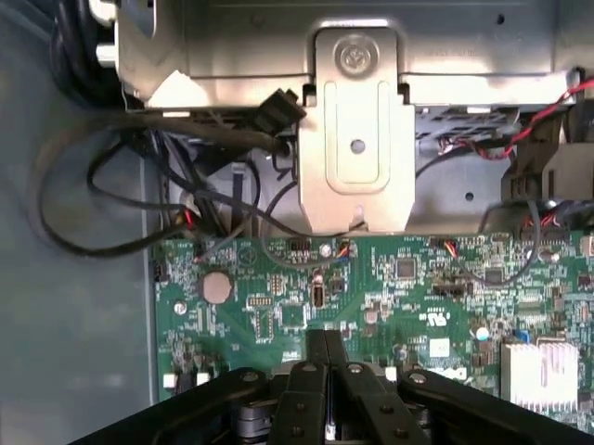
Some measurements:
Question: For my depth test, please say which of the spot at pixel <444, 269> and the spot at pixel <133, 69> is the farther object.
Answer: The spot at pixel <444, 269>

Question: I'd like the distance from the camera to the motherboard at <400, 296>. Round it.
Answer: Roughly 9 inches

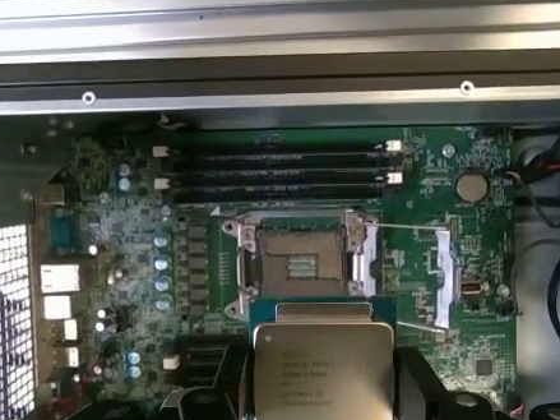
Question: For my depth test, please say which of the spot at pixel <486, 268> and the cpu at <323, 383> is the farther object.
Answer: The spot at pixel <486, 268>

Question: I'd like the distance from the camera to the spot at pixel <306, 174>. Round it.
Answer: Roughly 13 inches

